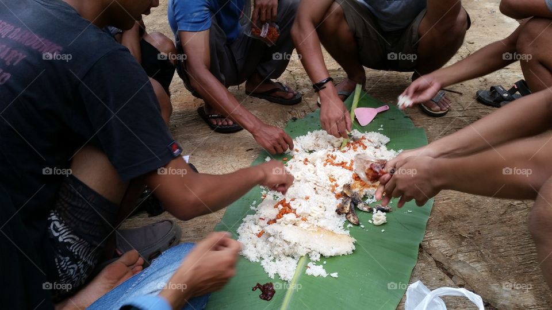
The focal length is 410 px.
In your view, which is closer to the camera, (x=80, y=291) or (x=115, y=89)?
(x=115, y=89)

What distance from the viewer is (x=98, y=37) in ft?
4.77

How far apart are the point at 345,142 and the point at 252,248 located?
104cm

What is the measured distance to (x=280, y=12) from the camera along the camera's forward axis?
319cm

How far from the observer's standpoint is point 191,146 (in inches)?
120

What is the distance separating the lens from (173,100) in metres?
3.58

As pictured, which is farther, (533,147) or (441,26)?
(441,26)

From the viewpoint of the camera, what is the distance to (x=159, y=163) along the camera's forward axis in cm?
149

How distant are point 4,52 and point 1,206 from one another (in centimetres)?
54

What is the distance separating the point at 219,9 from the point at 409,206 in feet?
6.18

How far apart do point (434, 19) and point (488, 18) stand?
2006 mm

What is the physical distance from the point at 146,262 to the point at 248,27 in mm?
1893

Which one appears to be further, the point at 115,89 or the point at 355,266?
the point at 355,266

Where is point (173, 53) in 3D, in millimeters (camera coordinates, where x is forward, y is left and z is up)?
(2973, 743, 743)

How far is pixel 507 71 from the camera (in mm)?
3506

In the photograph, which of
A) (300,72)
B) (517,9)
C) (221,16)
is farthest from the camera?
(300,72)

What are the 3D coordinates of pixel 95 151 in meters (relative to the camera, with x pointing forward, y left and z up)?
(1.67, 0.74, 0.01)

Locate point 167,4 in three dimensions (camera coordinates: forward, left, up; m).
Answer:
(5.43, 1.45, 2.01)

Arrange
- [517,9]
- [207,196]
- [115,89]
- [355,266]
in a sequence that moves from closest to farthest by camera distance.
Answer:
[115,89] < [207,196] < [355,266] < [517,9]

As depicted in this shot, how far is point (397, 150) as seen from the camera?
2762 millimetres

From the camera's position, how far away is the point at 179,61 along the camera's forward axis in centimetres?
300

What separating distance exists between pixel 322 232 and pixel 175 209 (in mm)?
853

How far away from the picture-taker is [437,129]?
299 cm
